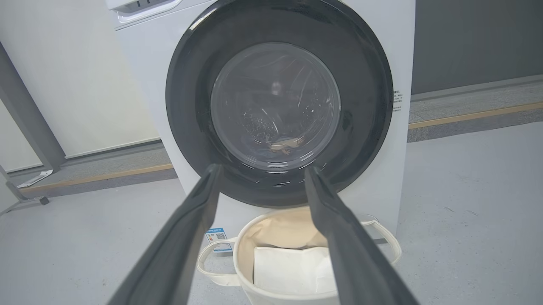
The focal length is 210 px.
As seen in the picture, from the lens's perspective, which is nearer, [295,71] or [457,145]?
[295,71]

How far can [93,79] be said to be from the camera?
4.499ft

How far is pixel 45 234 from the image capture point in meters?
1.052

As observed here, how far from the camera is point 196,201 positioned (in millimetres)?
83

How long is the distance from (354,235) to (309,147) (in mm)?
483

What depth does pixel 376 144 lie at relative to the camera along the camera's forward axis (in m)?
0.453

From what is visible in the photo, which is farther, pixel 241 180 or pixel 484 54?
pixel 484 54

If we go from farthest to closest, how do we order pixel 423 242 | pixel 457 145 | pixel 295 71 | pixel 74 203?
1. pixel 74 203
2. pixel 457 145
3. pixel 423 242
4. pixel 295 71

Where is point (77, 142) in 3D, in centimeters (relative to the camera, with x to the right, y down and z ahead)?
(-156.9, -4.2, 161.4)

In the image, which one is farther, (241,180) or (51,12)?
(51,12)

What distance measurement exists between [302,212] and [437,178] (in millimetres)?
675

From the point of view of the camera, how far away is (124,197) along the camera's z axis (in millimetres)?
1258

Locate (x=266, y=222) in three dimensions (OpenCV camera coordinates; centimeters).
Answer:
(-1.3, 20.8, 57.5)

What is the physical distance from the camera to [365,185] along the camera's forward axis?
0.543 meters

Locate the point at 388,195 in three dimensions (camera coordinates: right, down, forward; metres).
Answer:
(0.316, 0.131, 0.556)

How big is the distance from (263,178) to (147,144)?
1.410 meters

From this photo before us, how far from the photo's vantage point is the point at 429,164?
3.097 ft

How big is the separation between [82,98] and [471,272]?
221.6 centimetres

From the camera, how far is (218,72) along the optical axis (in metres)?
0.450

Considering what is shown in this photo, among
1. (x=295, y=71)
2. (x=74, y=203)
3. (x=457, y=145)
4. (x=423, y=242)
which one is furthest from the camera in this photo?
(x=74, y=203)

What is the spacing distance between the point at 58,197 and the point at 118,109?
0.772 metres

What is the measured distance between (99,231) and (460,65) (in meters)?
2.231

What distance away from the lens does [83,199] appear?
134.1cm
